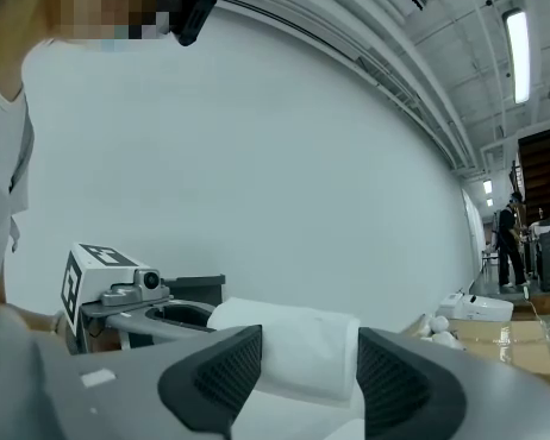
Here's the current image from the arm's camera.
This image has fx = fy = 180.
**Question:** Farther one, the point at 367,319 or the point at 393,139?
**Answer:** The point at 393,139 is the more distant one.

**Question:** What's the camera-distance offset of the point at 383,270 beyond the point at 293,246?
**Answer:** That's about 179 mm.

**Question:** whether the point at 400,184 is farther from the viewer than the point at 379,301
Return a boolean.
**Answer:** True

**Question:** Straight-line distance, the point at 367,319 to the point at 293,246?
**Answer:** It's about 506 mm.

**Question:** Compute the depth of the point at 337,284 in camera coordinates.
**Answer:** I'd say 648 mm.

